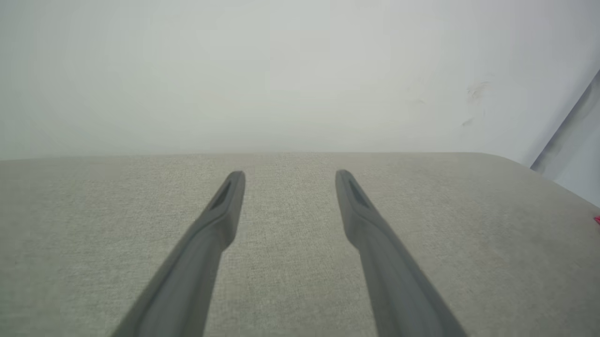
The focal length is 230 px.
how far apart the spot at pixel x=292, y=309 and the white wall at x=281, y=70
Reply in plain English.
Measured point to point, the spot at pixel x=292, y=309 and the white wall at x=281, y=70 are 0.433 m apart.

So how far away from us is the white wall at x=281, y=70 in this picture? Reply in plain English.
The white wall at x=281, y=70 sits 0.481 m from the camera.

When you look at this picture and think about how far things are from the camera, which would you say is nearer, the spot at pixel x=292, y=309 or the spot at pixel x=102, y=188? Reply in plain English.
Measured from the camera, the closer of the spot at pixel x=292, y=309 and the spot at pixel x=102, y=188 is the spot at pixel x=292, y=309.

Can you tell me which is farther away, the spot at pixel x=300, y=138 or the spot at pixel x=80, y=49? Reply in plain English.
From the camera's viewpoint, the farther of the spot at pixel x=300, y=138 and the spot at pixel x=80, y=49 is the spot at pixel x=300, y=138.

What's the camera-distance offset of the spot at pixel x=174, y=33 beyond the spot at pixel x=244, y=300? Reply in plain English.
The spot at pixel x=174, y=33 is more remote from the camera than the spot at pixel x=244, y=300 by 0.231 m.

